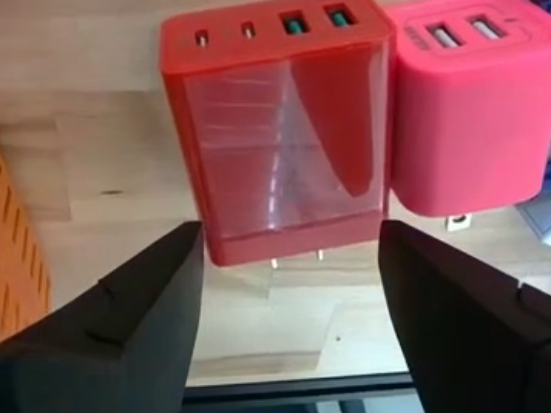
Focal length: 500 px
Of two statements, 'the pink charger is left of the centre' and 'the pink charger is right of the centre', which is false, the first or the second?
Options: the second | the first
the first
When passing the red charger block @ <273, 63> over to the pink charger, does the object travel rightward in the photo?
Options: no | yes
yes
